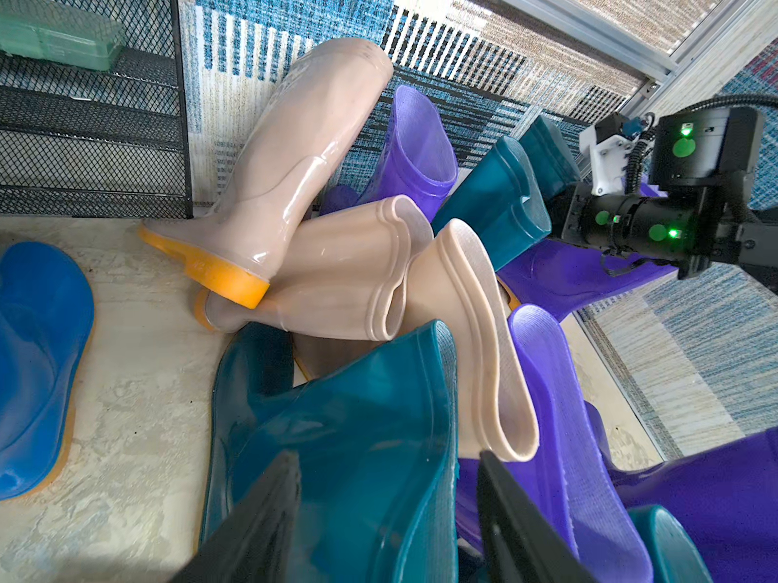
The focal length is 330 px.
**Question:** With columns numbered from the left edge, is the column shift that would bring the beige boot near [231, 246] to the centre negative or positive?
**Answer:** positive

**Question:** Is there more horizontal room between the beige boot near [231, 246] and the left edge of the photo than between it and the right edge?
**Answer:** no

